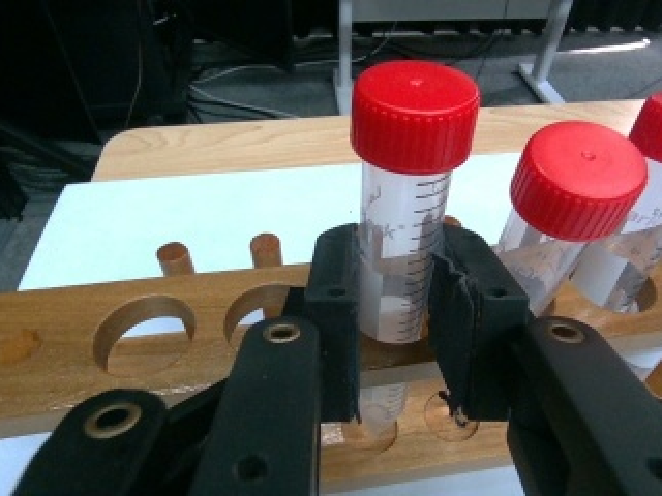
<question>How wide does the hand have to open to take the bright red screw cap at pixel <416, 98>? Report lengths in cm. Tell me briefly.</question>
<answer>Somewhere near 1.8 cm.</answer>
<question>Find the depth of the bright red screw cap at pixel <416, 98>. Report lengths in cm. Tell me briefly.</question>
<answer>Somewhere near 6.4 cm.</answer>
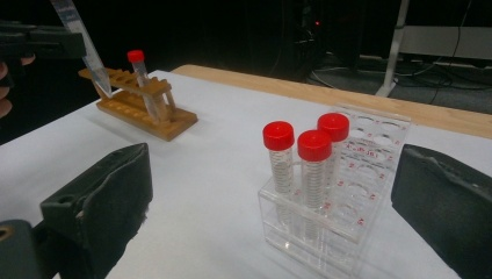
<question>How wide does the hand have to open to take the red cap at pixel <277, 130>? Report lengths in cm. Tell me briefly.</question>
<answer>Somewhere near 2.0 cm.</answer>
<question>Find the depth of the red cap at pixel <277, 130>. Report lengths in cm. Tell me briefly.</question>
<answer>Somewhere near 16.8 cm.</answer>
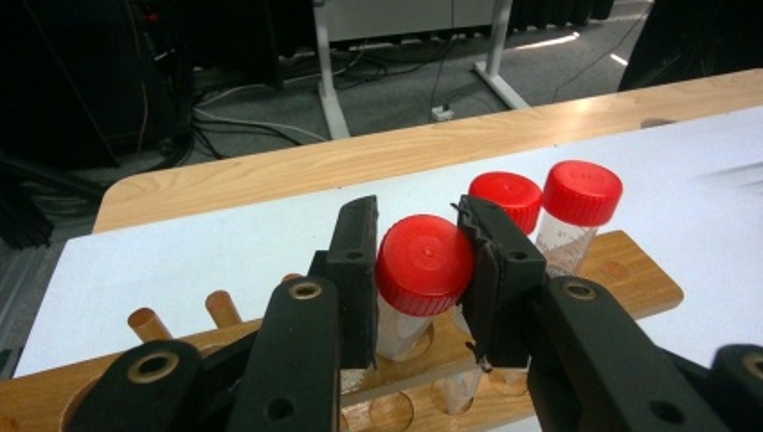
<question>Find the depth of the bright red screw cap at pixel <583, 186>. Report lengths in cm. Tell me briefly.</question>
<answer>Somewhere near 11.1 cm.</answer>
